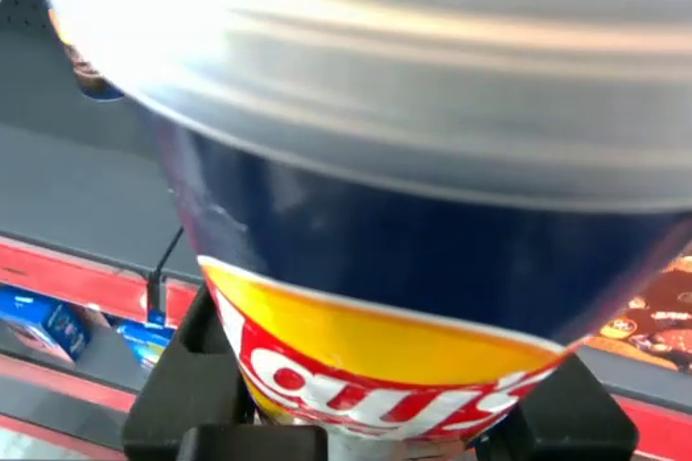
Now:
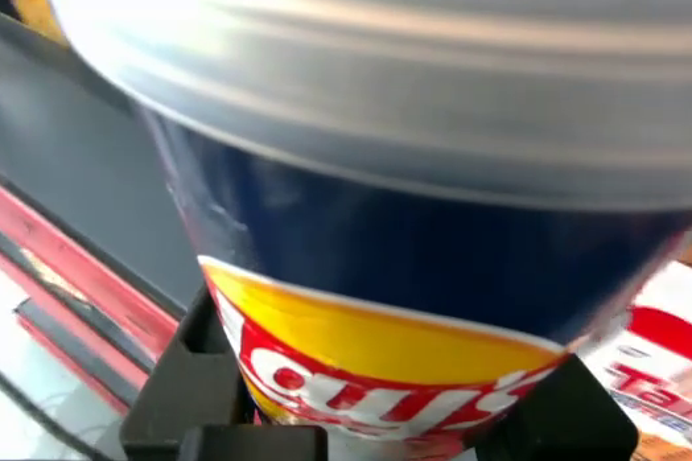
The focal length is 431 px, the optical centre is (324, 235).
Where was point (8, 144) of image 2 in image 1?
out of view
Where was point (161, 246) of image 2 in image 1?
[28, 214]
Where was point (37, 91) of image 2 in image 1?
out of view
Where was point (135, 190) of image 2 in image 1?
out of view
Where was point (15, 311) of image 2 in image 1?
out of view
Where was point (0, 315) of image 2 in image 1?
out of view
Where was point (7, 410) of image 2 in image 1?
out of view
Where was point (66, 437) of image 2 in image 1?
out of view
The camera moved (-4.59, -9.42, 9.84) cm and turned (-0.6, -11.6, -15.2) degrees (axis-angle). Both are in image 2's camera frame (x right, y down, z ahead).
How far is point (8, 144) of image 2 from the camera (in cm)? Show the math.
In image 1: out of view, so can't triangulate
Depth by eye ≈ 41.3 cm
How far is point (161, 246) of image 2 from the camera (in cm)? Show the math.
In image 1: (28, 214)
Lens distortion: small
Without the rotation = (28, 214) rotated by (0.6, 11.6, 15.2) degrees = (155, 154)
Parallax in y = 154 - 246 = -92 px
Pixels from centre = 154 - 235 = -81 px
Depth = (focal length × move down - pixels from centre × move ahead) / parallax = (431 × (-9.42) - (-81) × 9.84) / (-92) = (-4060.02 - (-797.04)) / (-92) = -3262.98 / (-92) = 35.5 cm
